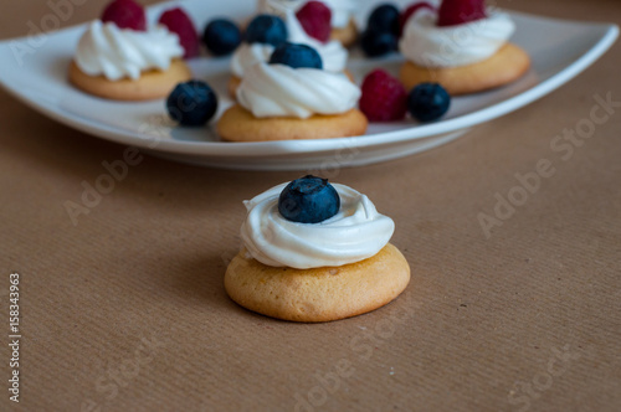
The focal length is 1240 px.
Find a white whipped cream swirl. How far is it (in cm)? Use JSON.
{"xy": [314, 237], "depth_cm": 31.1}
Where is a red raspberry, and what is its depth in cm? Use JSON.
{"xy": [383, 97], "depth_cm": 40.9}
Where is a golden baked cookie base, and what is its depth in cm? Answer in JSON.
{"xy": [318, 287], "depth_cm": 31.4}
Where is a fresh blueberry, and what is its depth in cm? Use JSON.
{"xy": [308, 200], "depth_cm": 31.1}
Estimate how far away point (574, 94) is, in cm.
45.6
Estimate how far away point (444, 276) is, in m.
0.333
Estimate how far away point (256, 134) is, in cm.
38.7
